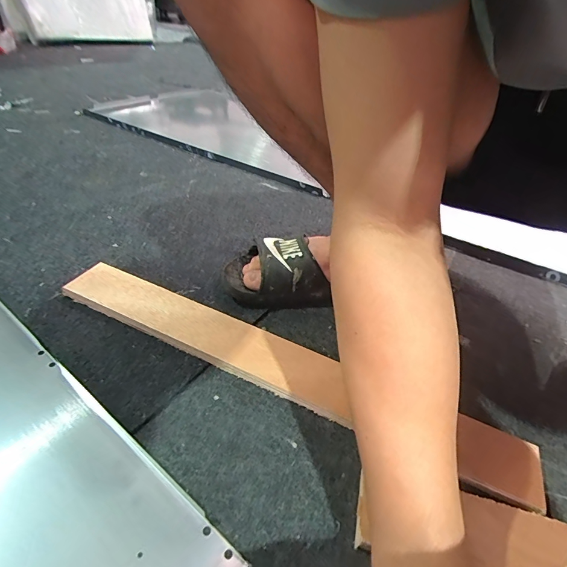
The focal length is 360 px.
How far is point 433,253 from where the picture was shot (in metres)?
0.256

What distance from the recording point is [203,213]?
0.636 meters

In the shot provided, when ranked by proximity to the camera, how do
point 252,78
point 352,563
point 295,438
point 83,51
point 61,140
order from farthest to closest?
point 83,51 → point 61,140 → point 295,438 → point 252,78 → point 352,563

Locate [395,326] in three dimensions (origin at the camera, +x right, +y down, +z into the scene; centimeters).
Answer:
(7.4, 2.9, 23.6)

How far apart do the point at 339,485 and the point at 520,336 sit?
1.109ft

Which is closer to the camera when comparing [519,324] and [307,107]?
[307,107]

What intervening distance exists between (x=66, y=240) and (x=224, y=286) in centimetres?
25.1

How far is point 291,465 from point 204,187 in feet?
1.816

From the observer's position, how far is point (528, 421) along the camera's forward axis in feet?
1.247

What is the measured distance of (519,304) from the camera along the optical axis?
536 mm

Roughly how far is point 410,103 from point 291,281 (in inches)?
11.37

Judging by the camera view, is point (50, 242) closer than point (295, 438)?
No

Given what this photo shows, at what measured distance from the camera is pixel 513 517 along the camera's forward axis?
29.3 centimetres

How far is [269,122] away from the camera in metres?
0.349

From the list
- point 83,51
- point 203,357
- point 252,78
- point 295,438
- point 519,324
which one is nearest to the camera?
point 252,78

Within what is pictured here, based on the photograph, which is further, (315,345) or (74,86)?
(74,86)

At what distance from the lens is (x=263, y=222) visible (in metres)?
0.630

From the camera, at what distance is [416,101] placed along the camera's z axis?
0.197 m

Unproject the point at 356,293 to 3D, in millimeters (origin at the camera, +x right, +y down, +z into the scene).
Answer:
(50, 7, 246)

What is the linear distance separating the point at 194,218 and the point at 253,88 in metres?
0.337

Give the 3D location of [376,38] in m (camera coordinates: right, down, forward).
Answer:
(0.048, -0.128, 0.187)

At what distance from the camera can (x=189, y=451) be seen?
318 millimetres

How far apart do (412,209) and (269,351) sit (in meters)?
0.226
